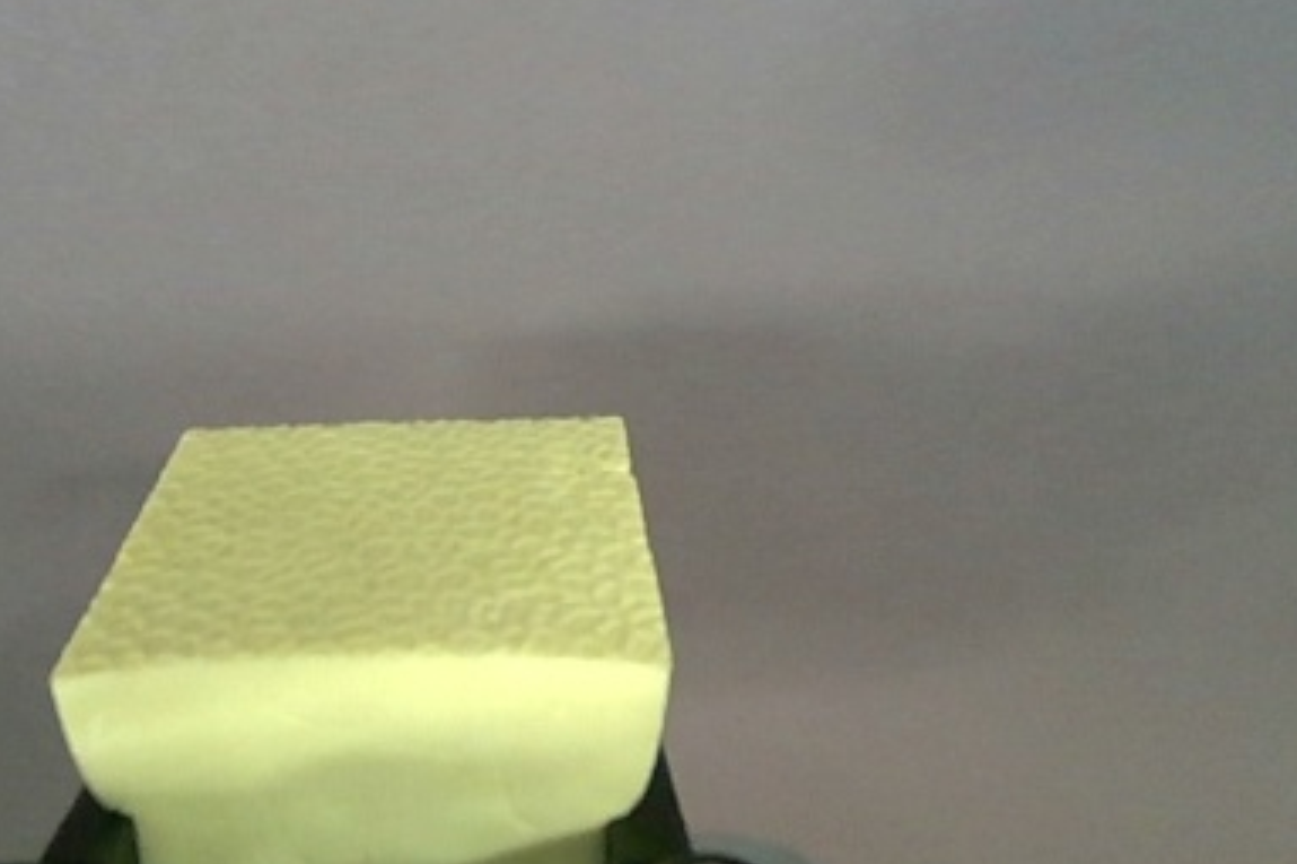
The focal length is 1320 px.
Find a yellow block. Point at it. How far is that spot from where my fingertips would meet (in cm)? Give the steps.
Where the fingertips would meet: pixel (389, 760), depth: about 16.4 cm
Yellow block: pixel (367, 669), depth: about 11.6 cm
Ahead = object depth - fingertip depth = 11.6 - 16.4 = -4.8 cm
Right of the fingertips: about 0.1 cm
Down from the fingertips: about -2.6 cm
Total distance = sqrt(ahead^2 + right^2 + down^2) = sqrt((-4.8)^2 + 0.1^2 + (-2.6)^2) = 5.5 cm
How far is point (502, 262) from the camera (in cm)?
24.7
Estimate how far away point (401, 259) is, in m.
0.247
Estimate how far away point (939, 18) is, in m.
0.238
